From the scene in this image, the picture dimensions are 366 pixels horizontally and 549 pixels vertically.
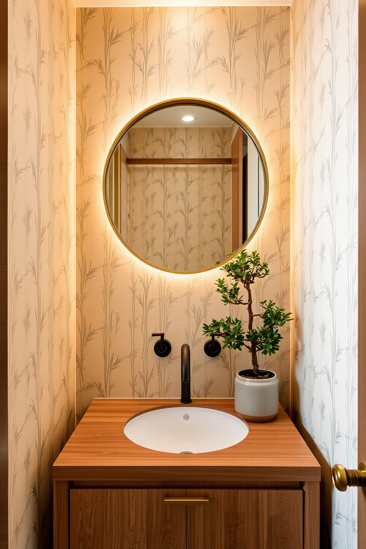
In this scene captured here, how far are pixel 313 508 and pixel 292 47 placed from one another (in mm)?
1656

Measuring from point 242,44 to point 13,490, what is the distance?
5.74 ft

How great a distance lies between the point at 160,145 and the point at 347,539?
1457mm

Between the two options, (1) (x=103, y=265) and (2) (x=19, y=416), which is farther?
(1) (x=103, y=265)

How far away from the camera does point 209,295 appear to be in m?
1.63

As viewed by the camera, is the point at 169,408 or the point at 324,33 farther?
the point at 169,408

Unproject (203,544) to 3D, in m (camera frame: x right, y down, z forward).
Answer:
(0.06, 0.76, 1.10)

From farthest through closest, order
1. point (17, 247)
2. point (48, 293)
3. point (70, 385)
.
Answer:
point (70, 385)
point (48, 293)
point (17, 247)

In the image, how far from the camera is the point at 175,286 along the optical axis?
1624 millimetres

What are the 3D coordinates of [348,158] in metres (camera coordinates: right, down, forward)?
(0.42, -0.29, 1.00)

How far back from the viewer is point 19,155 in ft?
3.40

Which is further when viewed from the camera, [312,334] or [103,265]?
[103,265]

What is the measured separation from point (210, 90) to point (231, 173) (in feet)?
1.16

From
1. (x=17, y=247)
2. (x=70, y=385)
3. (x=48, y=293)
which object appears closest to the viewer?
(x=17, y=247)

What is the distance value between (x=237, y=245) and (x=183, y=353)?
50 cm

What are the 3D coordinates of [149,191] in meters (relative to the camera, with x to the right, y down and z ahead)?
(-0.14, -0.34, 1.62)

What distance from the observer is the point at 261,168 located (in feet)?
5.30

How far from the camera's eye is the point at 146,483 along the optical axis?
1.10 meters

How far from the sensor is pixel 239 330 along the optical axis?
1.40m

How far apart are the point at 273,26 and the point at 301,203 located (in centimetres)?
77

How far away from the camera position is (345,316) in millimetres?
1010

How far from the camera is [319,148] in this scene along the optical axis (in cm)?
125

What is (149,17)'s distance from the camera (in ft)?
5.26
